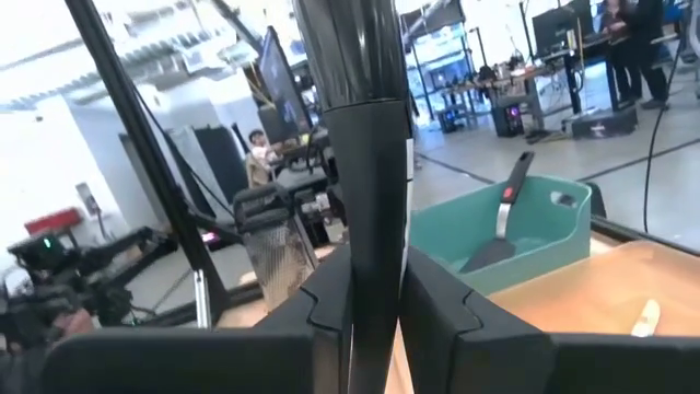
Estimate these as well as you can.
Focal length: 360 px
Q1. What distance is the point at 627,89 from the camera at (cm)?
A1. 367.8 centimetres.

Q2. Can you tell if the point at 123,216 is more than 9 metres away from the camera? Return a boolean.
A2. False

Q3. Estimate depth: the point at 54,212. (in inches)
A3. 150.7 inches.

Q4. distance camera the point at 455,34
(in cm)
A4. 504.7 centimetres.

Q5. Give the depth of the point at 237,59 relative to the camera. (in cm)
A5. 460.8 centimetres.

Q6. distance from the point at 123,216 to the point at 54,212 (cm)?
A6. 64.5 centimetres.

